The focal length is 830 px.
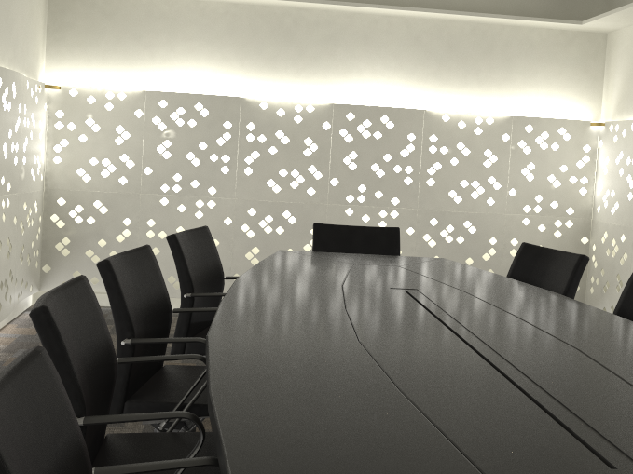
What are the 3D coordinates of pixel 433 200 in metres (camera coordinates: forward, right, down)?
(5.41, 0.77, -0.24)

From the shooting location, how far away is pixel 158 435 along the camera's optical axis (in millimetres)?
2025

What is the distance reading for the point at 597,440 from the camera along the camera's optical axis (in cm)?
132

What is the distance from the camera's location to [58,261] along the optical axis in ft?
17.2

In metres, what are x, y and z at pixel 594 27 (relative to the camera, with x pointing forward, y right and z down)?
(5.36, 1.83, -1.38)

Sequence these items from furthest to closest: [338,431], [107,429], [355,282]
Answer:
[107,429], [355,282], [338,431]

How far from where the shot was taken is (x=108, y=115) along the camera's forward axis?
517 centimetres

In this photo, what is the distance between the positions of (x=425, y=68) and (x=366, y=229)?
195 centimetres

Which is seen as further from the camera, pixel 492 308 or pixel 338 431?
pixel 492 308

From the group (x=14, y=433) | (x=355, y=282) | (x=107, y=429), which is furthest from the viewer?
(x=107, y=429)

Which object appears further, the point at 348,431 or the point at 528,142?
the point at 528,142

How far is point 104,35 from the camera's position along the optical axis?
17.2ft

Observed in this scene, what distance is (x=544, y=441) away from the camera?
130 cm

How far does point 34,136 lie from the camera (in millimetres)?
4832

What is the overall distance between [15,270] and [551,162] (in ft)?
11.2

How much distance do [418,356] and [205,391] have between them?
0.80m

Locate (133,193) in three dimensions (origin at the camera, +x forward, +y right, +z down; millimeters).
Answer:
(5222, -1154, -278)

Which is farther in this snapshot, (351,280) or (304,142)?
(304,142)

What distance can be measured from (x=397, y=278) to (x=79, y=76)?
317 centimetres

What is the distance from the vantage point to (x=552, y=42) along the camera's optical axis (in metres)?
5.52

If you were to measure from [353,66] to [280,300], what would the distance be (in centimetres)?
333

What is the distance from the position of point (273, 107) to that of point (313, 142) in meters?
0.34

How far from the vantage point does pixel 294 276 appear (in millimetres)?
2848
